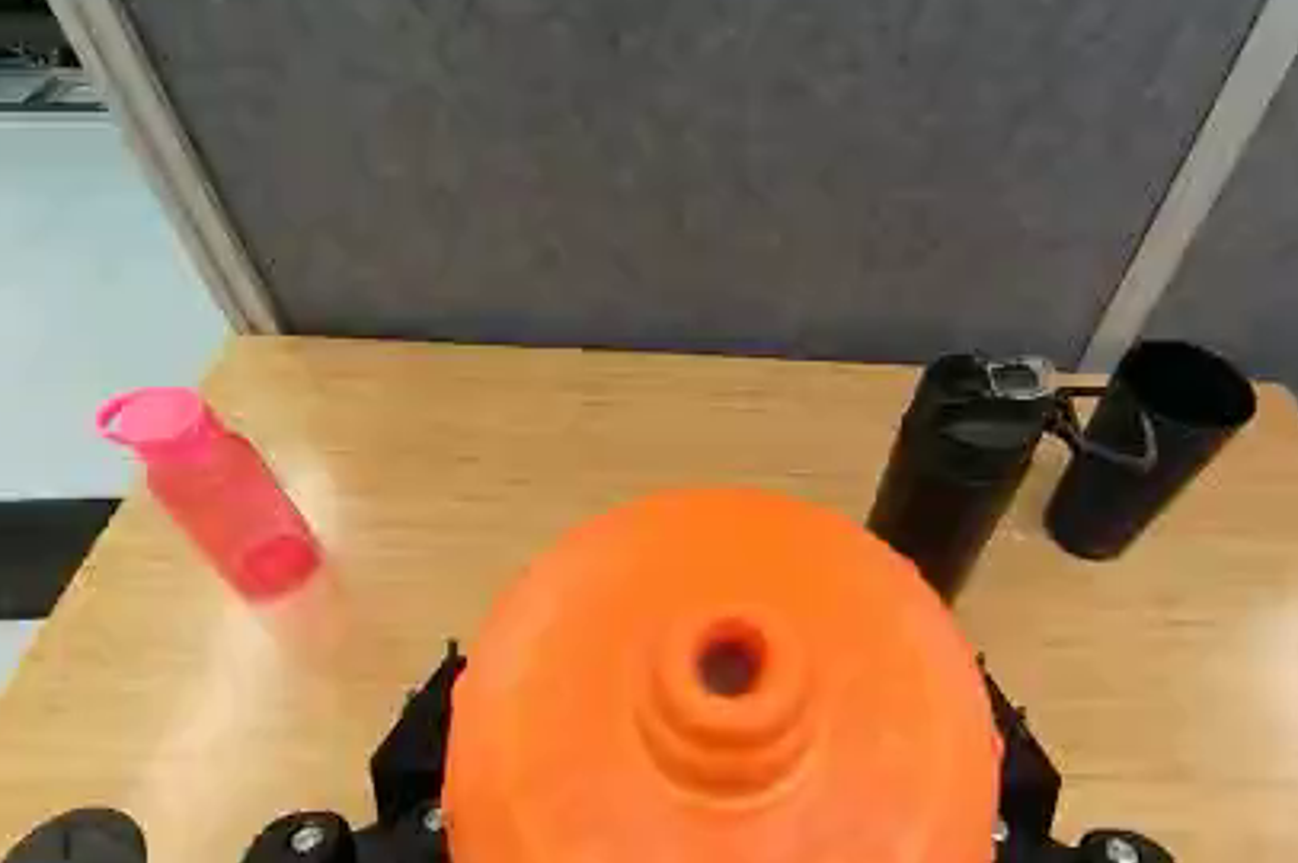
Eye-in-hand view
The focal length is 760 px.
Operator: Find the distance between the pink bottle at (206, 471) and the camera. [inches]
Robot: The camera is 19.2 inches from the pink bottle at (206, 471).
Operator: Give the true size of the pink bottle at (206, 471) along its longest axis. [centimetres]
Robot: Roughly 17.8 centimetres.
